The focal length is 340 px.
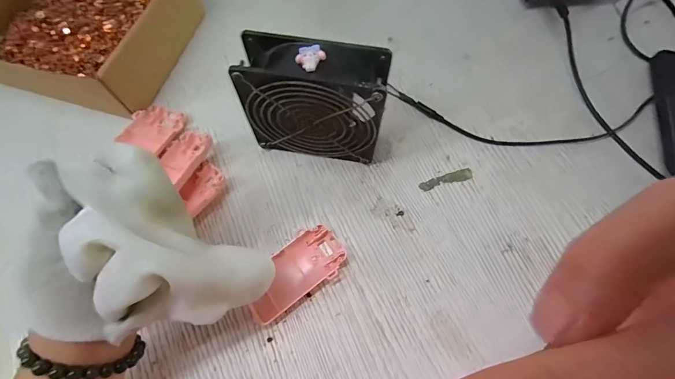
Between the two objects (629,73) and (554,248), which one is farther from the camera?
(629,73)

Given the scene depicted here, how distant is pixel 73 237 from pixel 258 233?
6.54 inches

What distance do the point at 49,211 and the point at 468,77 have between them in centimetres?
39.5

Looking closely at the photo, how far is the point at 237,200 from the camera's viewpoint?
345mm

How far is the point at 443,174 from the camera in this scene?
0.351 meters

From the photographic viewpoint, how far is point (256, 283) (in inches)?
9.15

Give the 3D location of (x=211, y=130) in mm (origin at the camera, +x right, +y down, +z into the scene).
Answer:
(-137, -64, 369)

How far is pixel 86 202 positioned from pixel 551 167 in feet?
1.305

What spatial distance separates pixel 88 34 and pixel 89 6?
0.050m

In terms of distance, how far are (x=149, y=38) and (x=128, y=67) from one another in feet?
0.143

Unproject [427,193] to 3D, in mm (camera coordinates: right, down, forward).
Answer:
(90, 4, 343)

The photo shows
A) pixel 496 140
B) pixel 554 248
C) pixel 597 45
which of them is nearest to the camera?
pixel 554 248

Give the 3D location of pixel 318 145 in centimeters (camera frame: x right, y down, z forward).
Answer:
(-1.9, -4.3, 33.4)

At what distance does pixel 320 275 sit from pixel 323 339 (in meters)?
0.054

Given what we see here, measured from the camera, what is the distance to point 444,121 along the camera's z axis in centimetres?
37.0

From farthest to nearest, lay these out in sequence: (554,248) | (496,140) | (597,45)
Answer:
(597,45) → (496,140) → (554,248)

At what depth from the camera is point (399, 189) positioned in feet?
1.133

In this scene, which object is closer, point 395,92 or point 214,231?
point 214,231

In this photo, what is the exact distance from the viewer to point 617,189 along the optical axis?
0.347m

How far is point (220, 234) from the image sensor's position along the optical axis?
32.7 centimetres

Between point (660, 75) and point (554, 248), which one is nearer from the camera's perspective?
point (554, 248)

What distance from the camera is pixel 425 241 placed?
32.5 centimetres

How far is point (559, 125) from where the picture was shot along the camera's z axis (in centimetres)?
37.1
